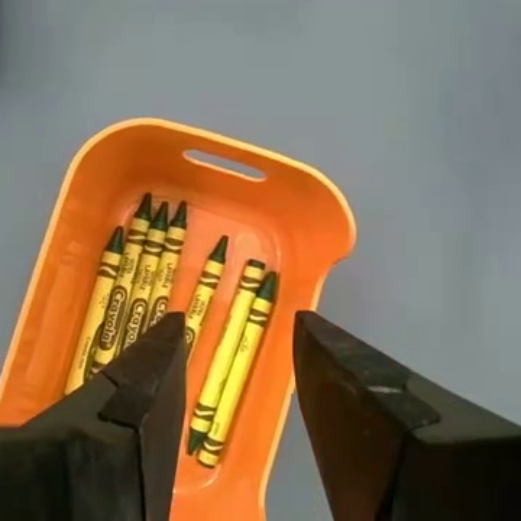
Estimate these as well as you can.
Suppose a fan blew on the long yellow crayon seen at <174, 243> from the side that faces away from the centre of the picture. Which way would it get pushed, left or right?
right
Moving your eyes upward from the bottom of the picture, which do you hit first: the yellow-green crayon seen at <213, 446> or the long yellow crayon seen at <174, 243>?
the yellow-green crayon
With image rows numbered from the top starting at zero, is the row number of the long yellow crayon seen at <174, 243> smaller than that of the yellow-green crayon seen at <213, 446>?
yes
